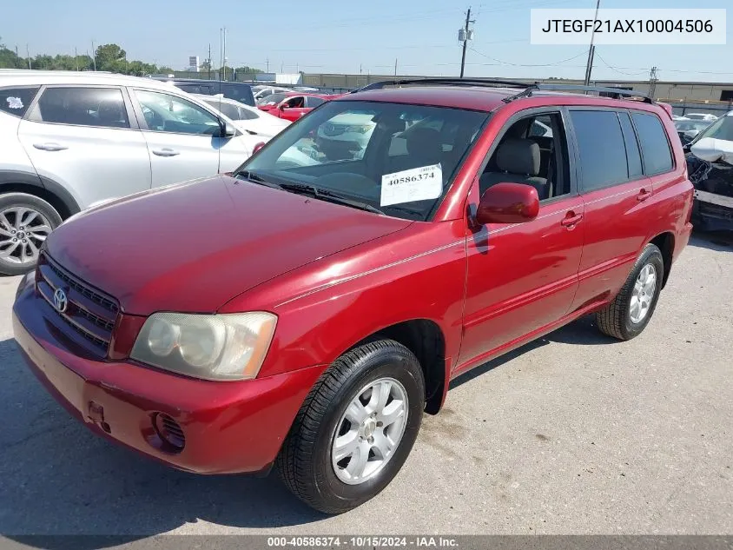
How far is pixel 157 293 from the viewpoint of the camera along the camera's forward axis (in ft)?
7.44

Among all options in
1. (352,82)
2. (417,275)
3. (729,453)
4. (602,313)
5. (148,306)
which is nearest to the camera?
(148,306)

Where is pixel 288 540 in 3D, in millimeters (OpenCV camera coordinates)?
(-318, 1087, 2502)

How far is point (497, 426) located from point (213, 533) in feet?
5.47

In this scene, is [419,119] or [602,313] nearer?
[419,119]

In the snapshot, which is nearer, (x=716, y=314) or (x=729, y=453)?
(x=729, y=453)

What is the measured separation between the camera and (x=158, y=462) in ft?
7.37

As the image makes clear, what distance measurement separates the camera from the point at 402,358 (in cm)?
263

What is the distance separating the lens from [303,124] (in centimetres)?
400

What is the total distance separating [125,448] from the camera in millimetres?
2301

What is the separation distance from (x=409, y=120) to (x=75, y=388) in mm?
2212

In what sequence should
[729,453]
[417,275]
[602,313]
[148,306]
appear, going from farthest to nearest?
1. [602,313]
2. [729,453]
3. [417,275]
4. [148,306]

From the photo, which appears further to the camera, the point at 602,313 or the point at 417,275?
the point at 602,313

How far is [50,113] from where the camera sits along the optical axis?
543 centimetres

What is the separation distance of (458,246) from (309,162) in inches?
48.8

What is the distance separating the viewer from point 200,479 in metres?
2.85

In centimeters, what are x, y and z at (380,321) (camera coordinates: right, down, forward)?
(6, 19, 252)

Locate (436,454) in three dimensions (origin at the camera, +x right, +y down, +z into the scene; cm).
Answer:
(36, 92, 313)

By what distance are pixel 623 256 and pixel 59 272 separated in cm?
346

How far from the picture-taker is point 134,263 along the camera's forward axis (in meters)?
2.45

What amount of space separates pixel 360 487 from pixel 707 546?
4.95 feet

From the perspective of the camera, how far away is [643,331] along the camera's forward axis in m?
5.03

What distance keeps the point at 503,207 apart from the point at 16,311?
229 cm
